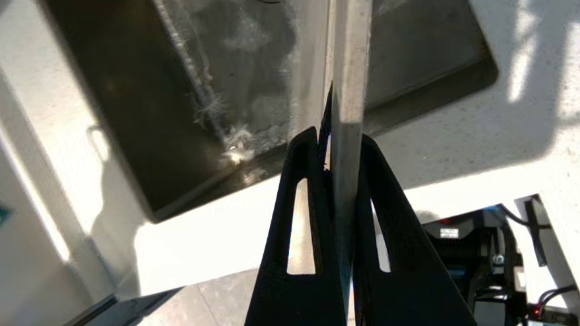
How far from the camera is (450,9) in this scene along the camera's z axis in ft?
1.725

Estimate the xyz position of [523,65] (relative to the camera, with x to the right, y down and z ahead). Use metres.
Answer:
(0.186, -0.078, 0.338)

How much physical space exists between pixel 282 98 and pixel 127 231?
341 millimetres

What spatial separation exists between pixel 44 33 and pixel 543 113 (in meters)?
0.709

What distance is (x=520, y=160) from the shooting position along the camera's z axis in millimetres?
355

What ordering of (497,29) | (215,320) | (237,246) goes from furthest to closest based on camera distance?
(215,320), (237,246), (497,29)

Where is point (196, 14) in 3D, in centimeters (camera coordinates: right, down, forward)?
(-16.2, -25.7, 73.5)

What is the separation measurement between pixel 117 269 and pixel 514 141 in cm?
67.5

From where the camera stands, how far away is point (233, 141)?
30.30 inches

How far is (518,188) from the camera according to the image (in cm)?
36.1

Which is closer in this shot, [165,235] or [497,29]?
[497,29]

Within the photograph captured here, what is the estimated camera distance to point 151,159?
697mm

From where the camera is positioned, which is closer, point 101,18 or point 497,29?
point 497,29

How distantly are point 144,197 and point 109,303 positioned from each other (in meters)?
0.272

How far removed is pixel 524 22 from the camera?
33.1 centimetres

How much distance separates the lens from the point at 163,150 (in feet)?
2.372

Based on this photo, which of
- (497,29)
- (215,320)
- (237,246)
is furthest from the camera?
(215,320)

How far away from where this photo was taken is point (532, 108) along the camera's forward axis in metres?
0.342

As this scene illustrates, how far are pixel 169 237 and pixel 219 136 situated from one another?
0.212 metres

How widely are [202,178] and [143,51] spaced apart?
24.5cm

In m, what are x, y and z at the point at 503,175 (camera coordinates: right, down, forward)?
(0.183, 0.011, 0.364)

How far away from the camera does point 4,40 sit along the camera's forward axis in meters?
0.738

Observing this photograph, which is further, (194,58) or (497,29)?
(194,58)
